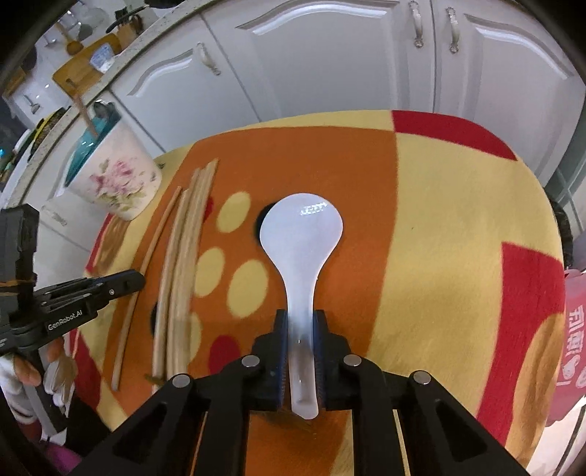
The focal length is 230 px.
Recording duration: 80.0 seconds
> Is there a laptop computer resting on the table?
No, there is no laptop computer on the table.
> How far does the camera sit from the white spoon at (x=301, y=234), in cm? Roughly is fine.
15
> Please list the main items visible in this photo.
The photo shows a white spoon-shaped utensil, several slender wooden sticks, a floral-patterned white cup, a colourful patterned tabletop, white cabinets and black gripper parts.
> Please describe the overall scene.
A white spoon-shaped utensil lies on a surface patterned in orange, yellow and red, with slender wooden sticks and a floral-patterned white cup to its left. White cabinet doors with metal handles stand in the background. Black gripper parts are visible at the lower edge, and another black device is visible at the left.
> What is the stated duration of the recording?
The stated duration of the recording is 80.0 seconds.
